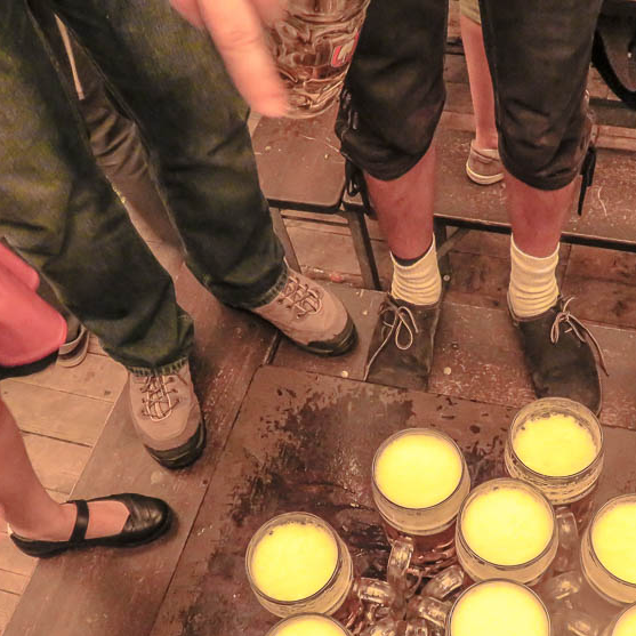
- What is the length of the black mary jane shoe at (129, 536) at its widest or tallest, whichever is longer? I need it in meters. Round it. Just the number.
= 0.23
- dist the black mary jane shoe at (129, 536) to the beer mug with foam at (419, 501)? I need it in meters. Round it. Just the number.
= 0.55
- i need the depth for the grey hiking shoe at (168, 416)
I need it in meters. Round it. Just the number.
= 1.24
